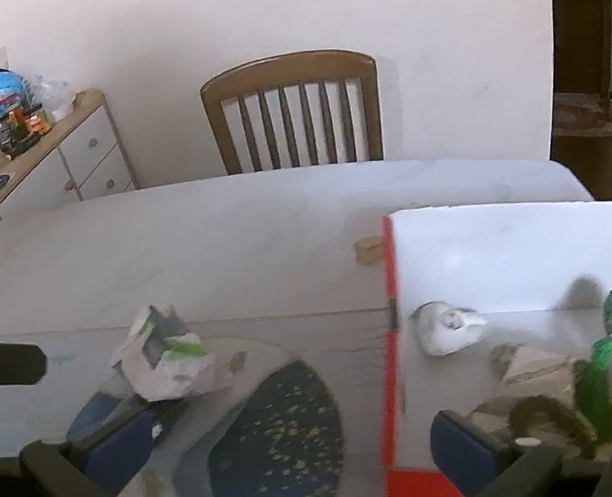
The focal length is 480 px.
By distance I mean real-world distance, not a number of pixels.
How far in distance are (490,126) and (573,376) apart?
1.168 metres

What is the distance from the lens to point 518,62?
3.873 feet

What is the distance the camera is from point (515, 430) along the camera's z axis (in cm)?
26.8

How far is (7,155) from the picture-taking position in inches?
41.81

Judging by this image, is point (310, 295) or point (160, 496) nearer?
point (160, 496)

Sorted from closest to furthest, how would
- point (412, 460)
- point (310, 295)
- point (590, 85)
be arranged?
point (412, 460)
point (310, 295)
point (590, 85)

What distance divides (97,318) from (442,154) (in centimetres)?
113.5

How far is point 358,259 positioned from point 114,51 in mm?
1098

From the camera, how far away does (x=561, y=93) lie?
2621mm

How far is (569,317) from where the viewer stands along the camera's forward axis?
0.374 metres

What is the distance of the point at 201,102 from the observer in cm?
130.9

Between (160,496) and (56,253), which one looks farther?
(56,253)

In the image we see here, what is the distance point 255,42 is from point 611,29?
2413 mm

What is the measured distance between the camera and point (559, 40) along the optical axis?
2.438 m

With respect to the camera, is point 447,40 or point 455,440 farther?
point 447,40

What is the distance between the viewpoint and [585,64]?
2.498 meters

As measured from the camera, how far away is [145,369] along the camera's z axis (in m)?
0.369

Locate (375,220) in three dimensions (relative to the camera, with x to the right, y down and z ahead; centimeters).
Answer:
(7.8, -3.3, 54.6)

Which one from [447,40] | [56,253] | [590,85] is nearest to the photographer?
[56,253]

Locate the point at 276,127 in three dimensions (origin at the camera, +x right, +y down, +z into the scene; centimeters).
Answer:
(-8.0, -34.1, 132.1)

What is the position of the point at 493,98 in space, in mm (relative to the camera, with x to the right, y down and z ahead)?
(526, -437, 1251)

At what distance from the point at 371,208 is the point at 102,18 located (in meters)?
1.059

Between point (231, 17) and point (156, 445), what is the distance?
44.33 inches
